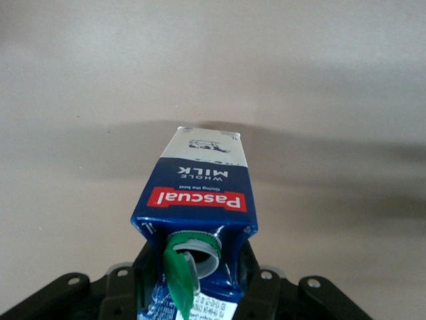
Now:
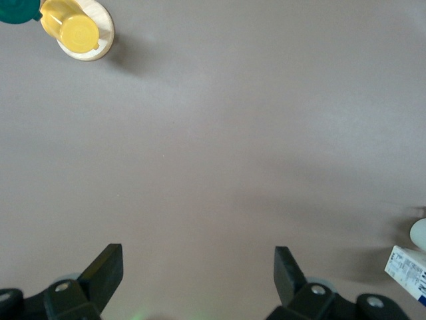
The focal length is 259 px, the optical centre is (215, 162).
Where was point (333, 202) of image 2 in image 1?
[349, 191]
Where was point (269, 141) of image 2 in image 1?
[234, 117]
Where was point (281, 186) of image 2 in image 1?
[266, 181]
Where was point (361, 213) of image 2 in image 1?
[393, 200]
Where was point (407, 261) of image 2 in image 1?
out of view
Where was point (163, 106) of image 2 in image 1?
[52, 92]
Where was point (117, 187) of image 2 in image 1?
[34, 218]
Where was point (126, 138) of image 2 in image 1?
[18, 151]
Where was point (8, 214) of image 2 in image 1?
out of view
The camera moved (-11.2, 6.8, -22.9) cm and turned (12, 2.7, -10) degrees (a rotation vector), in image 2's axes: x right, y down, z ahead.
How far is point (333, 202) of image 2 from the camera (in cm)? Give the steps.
In image 1: (349, 191)
Lens distortion: small
Without the rotation = (349, 191) rotated by (-12, -2.7, 10) degrees = (329, 270)
Disparity in y = 270 - 202 = 68 px
Pixels from centre = 270 - 162 = 108 px
Depth = (focal length · move down - pixels from centre · move ahead) / disparity = (259 · 6.8 - 108 · (-22.9)) / 68 = (1761.2 - (-2473.2)) / 68 = 4234.4 / 68 = 62.3 cm
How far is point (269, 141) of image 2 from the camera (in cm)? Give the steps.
In image 1: (234, 117)
Lens distortion: small
Without the rotation = (234, 117) rotated by (-12, -2.7, 10) degrees = (224, 174)
Disparity in x = 224 - 269 = -45 px
Pixels from centre = 224 - 215 = 9 px
Depth = (focal length · move right - pixels from centre · move ahead) / disparity = (259 · (-11.2) - 9 · (-22.9)) / (-45) = (-2900.8 - (-206.1)) / (-45) = -2694.7 / (-45) = 59.9 cm
